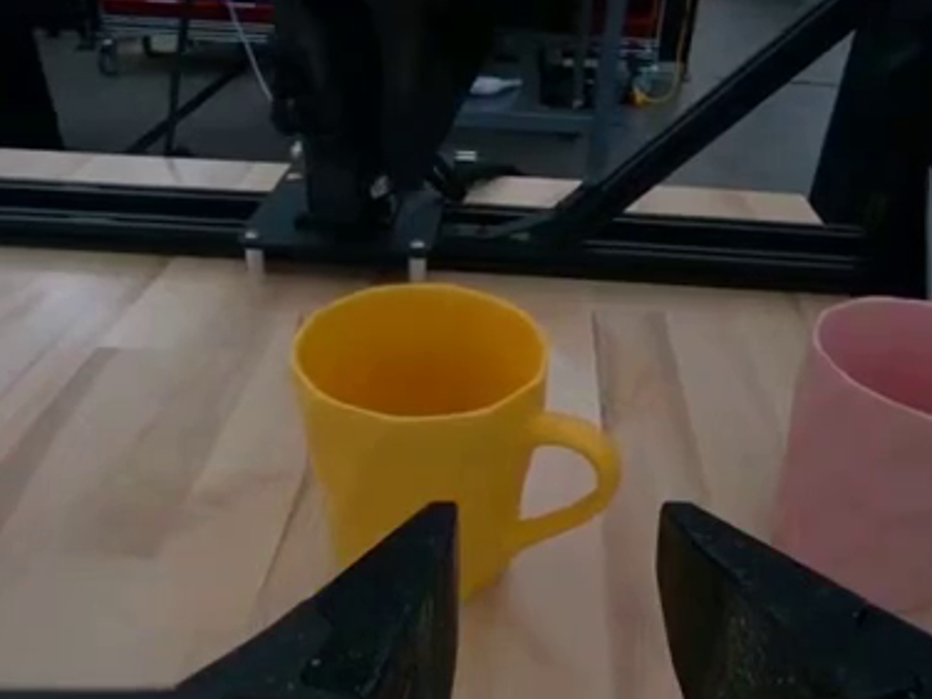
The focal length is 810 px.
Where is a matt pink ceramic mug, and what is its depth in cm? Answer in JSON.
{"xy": [886, 482], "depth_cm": 27.9}
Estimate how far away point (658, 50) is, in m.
3.310
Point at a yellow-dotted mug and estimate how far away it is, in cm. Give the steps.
Pixel: (420, 360)
Endpoints: (348, 299), (512, 559)
Size in pixels = sqrt((512 - 348)**2 + (559 - 299)**2) = 307 px
Physical size ~ 11.5 cm
Distance from the camera = focal length * physical size / size in pixels = 810 * 11.5 / 307 = 30.3 cm
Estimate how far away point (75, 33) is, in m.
3.594
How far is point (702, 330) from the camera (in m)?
0.491
